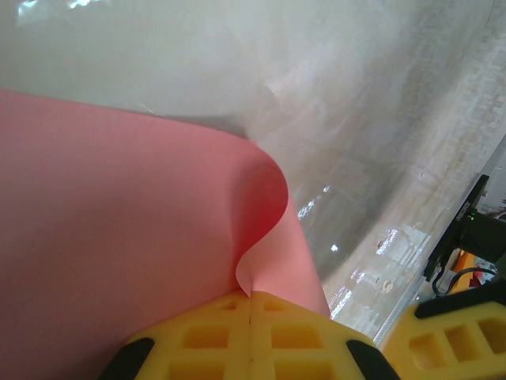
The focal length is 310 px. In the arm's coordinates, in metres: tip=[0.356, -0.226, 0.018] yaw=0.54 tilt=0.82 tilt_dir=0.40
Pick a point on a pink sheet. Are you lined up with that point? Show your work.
Pink sheet: at (137, 218)
Going straight down, the gripper lands at: (243, 300)
Offset right in the picture ~ -0.027 m
Offset up in the picture ~ 0.046 m
Picture right, in the arm's axes = (cos(yaw), sin(yaw)) = (cos(0.54), sin(0.54)) = (0.858, 0.514)
Picture up, in the arm's axes = (-sin(yaw), cos(yaw)) = (-0.514, 0.858)
Move = offset right * picture right + offset up * picture up = -0.027 * (0.858, 0.514) + 0.046 * (-0.514, 0.858) = (-0.047, 0.026) m
New position = tip + move = (0.356, -0.226) + (-0.047, 0.026) = (0.309, -0.200) m
Distance to move = sqrt((-0.047)**2 + 0.026**2) = 0.054 m
Lined up (within 0.02 m)? 0.054 >= 0.02, so no
